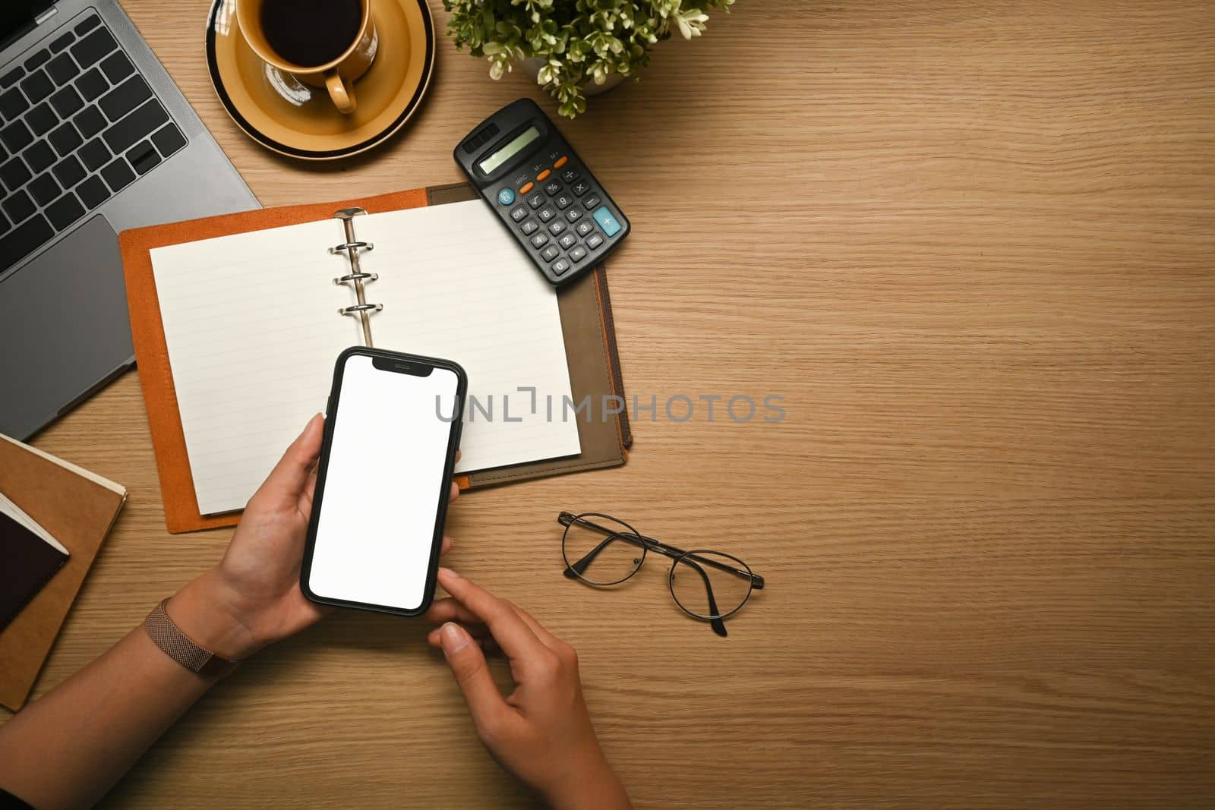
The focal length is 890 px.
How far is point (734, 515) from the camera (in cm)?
60.5
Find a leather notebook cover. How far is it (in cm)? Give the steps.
Location: (159, 373)
Opposite edges: (134, 336), (619, 366)
Size in the image = sqrt((619 - 134)^2 + (366 - 336)^2) = 486 px
Actual size ≈ 32.6 cm
Distance from the camera = focal length * actual size / size in the image = 890 * 32.6 / 486 = 59.7 cm
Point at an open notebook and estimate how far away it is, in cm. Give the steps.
Location: (298, 335)
Opposite edges: (141, 360), (560, 321)
Size in the image = sqrt((560 - 141)^2 + (360 - 321)^2) = 421 px
Actual size ≈ 28.2 cm
Distance from the camera = focal length * actual size / size in the image = 890 * 28.2 / 421 = 59.6 cm
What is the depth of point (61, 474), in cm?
58.5
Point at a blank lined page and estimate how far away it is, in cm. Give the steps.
Location: (249, 346)
Opposite edges: (220, 512), (273, 230)
Size in the image = sqrt((273 - 220)^2 + (512 - 230)^2) = 287 px
Actual size ≈ 19.2 cm
Distance from the camera = focal length * actual size / size in the image = 890 * 19.2 / 287 = 59.5 cm
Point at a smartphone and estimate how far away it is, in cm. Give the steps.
Location: (383, 482)
Opposite edges: (364, 609), (405, 356)
Size in the image = sqrt((405 - 364)^2 + (609 - 356)^2) = 256 px
Actual size ≈ 16.4 cm
Distance from the camera = focal length * actual size / size in the image = 890 * 16.4 / 256 = 57.0 cm
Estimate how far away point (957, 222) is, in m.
0.61
